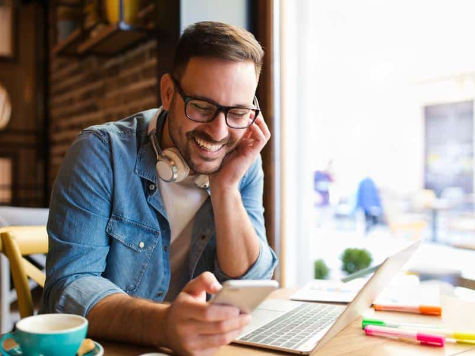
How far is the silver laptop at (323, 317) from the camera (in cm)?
98.9
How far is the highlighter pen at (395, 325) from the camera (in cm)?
99.0
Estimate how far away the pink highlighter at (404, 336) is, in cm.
92.9
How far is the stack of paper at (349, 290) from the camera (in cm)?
130.3
